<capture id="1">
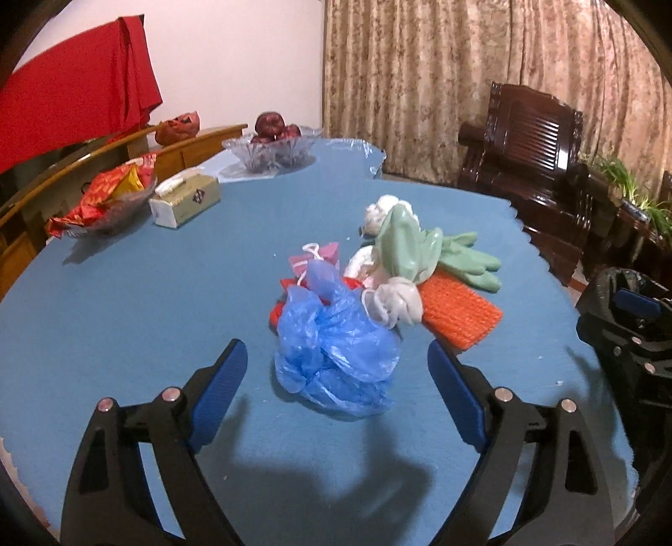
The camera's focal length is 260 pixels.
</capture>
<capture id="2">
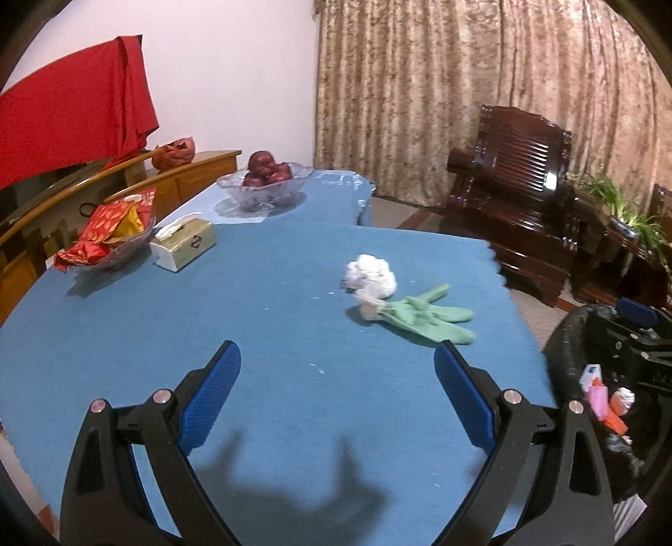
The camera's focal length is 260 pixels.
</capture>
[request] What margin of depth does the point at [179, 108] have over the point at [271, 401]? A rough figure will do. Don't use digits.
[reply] Ninety-two centimetres
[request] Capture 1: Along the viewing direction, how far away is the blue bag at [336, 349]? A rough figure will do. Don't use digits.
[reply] Fourteen centimetres
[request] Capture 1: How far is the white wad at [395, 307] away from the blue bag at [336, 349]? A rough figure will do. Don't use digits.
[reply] Five centimetres
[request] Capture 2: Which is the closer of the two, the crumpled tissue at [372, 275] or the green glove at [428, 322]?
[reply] The green glove
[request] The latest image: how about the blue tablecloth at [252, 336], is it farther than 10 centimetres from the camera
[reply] Yes
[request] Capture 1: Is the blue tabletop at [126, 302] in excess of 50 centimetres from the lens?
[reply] No
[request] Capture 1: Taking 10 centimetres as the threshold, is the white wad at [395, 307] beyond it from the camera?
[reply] Yes
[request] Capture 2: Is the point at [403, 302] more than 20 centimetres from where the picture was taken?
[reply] Yes
